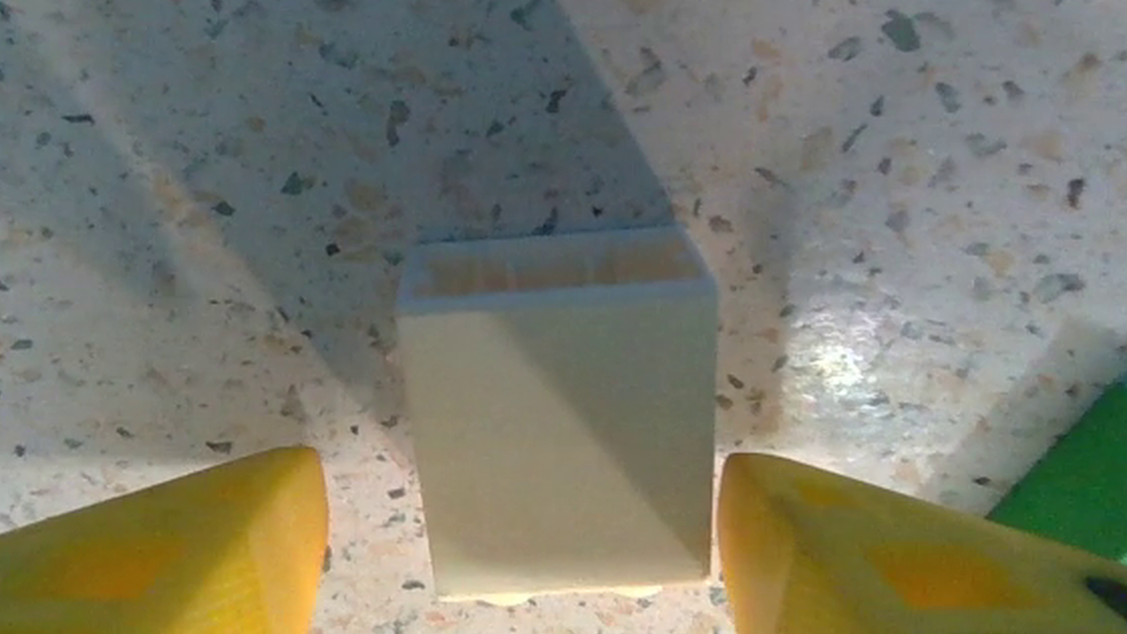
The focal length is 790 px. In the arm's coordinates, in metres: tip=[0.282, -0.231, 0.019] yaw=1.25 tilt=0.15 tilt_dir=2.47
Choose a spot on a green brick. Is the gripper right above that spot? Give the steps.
Green brick: pixel (1083, 498)
Spot straight below the gripper: (519, 494)
Error right in the picture: about 0.069 m
Error up in the picture: about -0.001 m
Picture right, in the arm's axes = (cos(yaw), sin(yaw)) = (cos(1.25), sin(1.25)) = (0.315, 0.949)
Picture up, in the arm's axes = (-sin(yaw), cos(yaw)) = (-0.949, 0.315)
Move = error right * picture right + error up * picture up = 0.069 * (0.315, 0.949) + (-0.001) * (-0.949, 0.315) = (0.023, 0.065) m
Goal = tip + move = (0.282, -0.231) + (0.023, 0.065) = (0.305, -0.166) m
Length of the move = sqrt(0.023^2 + 0.065^2) = 0.069 m
Lined up (within 0.02 m)? 0.069 >= 0.02, so no
